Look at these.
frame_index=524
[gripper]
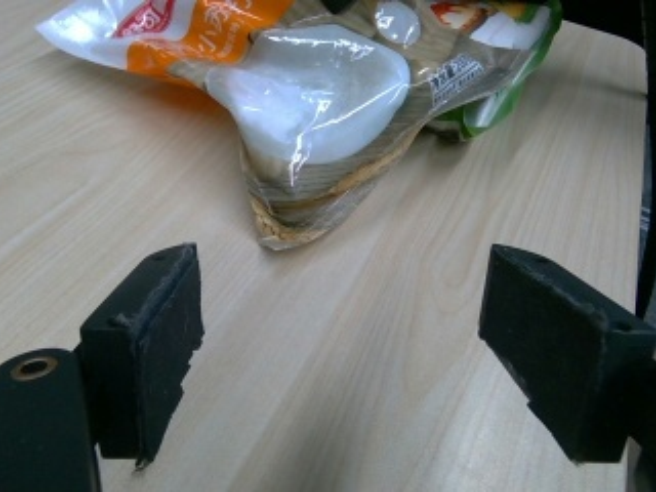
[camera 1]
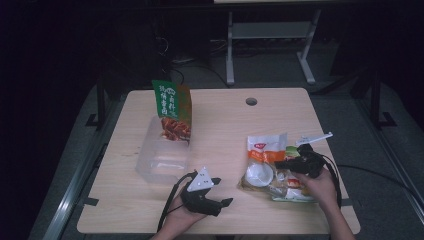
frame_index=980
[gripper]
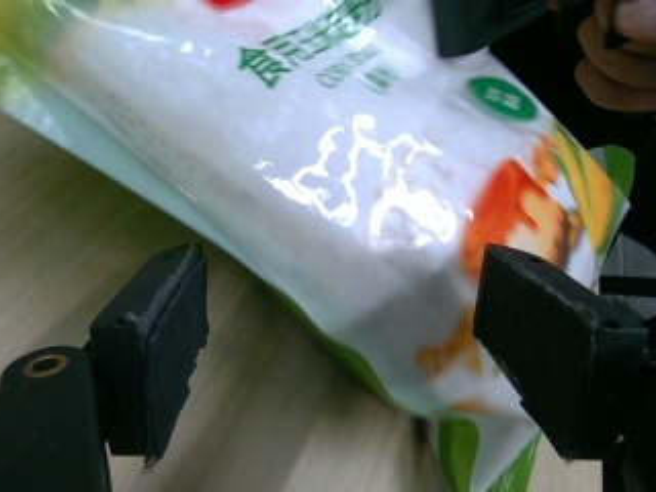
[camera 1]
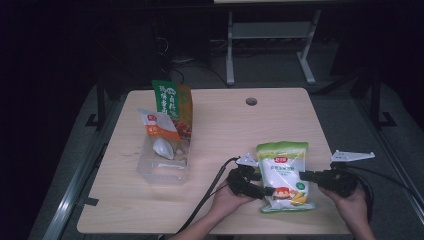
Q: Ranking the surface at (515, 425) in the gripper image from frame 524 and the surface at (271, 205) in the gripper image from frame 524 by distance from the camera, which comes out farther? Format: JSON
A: {"estimate": "surface at (271, 205) in the gripper image from frame 524"}
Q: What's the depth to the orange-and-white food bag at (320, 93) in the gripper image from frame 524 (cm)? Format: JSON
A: {"estimate_cm": 19.3}
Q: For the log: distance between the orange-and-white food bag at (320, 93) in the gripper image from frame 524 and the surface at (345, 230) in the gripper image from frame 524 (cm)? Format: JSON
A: {"estimate_cm": 6.0}
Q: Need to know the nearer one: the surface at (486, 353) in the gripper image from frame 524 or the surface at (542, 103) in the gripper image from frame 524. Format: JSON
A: {"estimate": "surface at (486, 353) in the gripper image from frame 524"}
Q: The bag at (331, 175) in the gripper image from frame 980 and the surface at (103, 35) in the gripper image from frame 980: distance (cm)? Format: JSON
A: {"estimate_cm": 6.1}
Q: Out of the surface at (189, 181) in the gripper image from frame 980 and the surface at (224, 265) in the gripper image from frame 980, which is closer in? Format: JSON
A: {"estimate": "surface at (189, 181) in the gripper image from frame 980"}
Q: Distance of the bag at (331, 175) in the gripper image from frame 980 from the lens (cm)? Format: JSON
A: {"estimate_cm": 10.9}
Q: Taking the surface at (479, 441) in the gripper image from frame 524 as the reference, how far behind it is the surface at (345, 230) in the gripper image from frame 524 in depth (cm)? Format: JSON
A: {"estimate_cm": 4.9}
